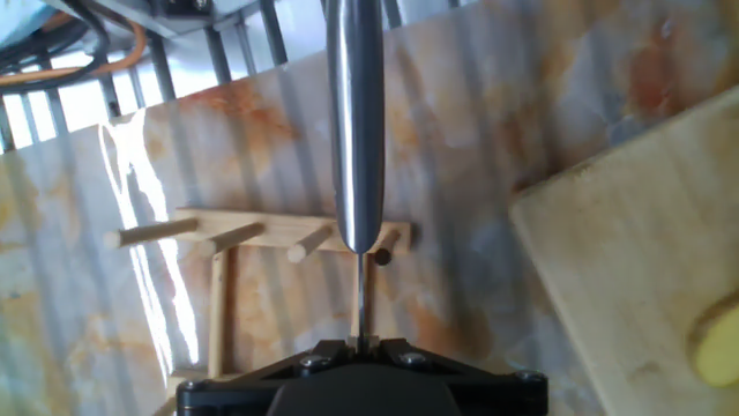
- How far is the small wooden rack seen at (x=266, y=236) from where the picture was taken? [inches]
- The camera is 13.5 inches from the small wooden rack seen at (x=266, y=236).
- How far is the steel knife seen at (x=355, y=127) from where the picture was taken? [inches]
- The camera is 5.8 inches from the steel knife seen at (x=355, y=127).
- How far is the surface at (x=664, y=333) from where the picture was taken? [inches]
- The camera is 12.6 inches from the surface at (x=664, y=333).
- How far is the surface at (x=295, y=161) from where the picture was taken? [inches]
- The camera is 13.7 inches from the surface at (x=295, y=161).
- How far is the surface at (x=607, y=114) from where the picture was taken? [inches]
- The camera is 13.1 inches from the surface at (x=607, y=114).
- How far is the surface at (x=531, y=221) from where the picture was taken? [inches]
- The camera is 12.6 inches from the surface at (x=531, y=221).
